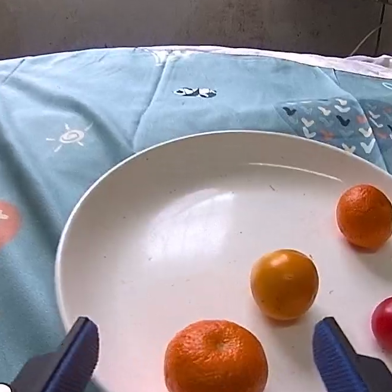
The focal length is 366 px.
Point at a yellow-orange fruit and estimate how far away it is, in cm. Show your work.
Position in the image: (284, 284)
Edge pixels: (284, 249), (284, 324)
Apparent size = 324 - 249 = 75 px
Real size: about 4.0 cm
Distance from the camera = focal length * real size / apparent size = 366 * 4.0 / 75 = 19.5 cm
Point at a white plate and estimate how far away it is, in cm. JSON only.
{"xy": [179, 218], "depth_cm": 25.7}
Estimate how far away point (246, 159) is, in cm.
29.3
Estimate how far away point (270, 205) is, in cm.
27.2
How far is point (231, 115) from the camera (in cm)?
35.5
